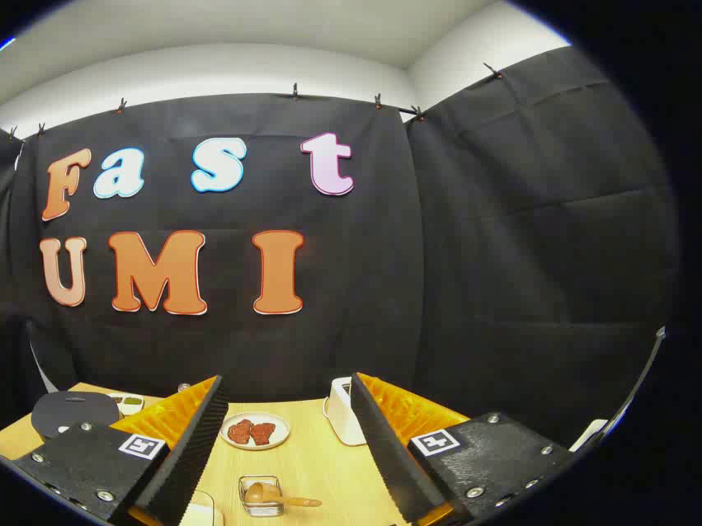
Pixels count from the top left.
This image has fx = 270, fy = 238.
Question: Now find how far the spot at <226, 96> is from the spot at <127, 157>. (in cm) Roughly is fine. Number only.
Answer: 50

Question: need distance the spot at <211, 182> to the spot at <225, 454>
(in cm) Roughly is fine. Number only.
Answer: 98

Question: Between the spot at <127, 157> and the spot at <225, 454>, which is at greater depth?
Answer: spot at <127, 157>

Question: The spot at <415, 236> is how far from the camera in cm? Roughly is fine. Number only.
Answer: 107

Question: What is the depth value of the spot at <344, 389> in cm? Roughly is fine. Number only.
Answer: 66

